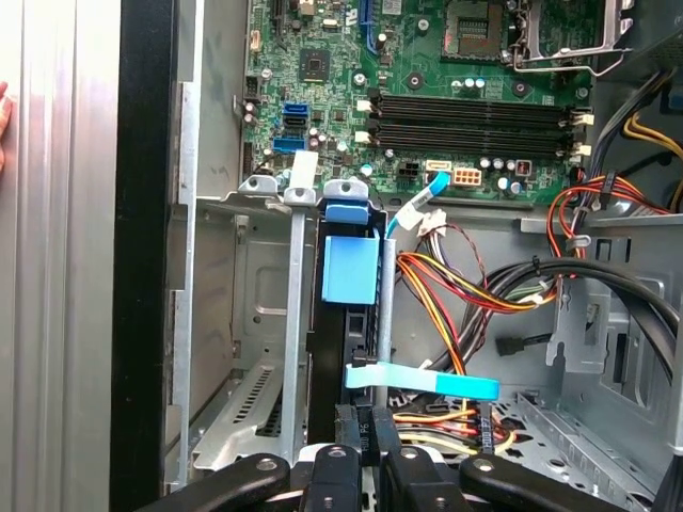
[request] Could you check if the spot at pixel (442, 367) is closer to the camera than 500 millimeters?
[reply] yep
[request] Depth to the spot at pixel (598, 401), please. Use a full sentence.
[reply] From where the picture was taken, the spot at pixel (598, 401) is about 268 millimeters away.
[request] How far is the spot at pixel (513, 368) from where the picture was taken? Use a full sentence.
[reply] Along the camera's viewing axis, the spot at pixel (513, 368) is 324 millimeters out.
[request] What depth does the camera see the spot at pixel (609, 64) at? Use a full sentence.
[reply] The spot at pixel (609, 64) is at a depth of 274 millimeters.
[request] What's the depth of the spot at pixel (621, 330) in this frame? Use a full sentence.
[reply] The z-distance from the camera to the spot at pixel (621, 330) is 308 millimeters.
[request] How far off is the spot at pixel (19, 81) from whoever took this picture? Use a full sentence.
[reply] Relative to the camera, the spot at pixel (19, 81) sits at a depth of 318 millimeters.
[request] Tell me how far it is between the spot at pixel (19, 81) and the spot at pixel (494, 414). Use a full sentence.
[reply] The 3D distance between the spot at pixel (19, 81) and the spot at pixel (494, 414) comes to 430 millimeters.
